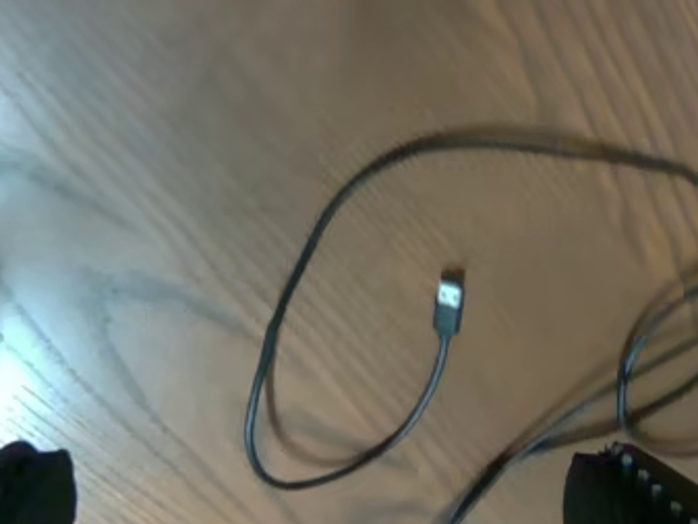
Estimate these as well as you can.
I'd like the distance from the camera to the point at 143,139.
(A) 59.9 centimeters
(B) 30.1 centimeters
-> B
The point at 475,487 and the point at 477,75: which is further from the camera?
(A) the point at 477,75
(B) the point at 475,487
-> B
how far away is the point at 320,429 from the point at 67,230
(A) 70.8 centimeters
(B) 8.6 centimeters
(C) 35.0 centimeters
(D) 17.3 centimeters
-> D
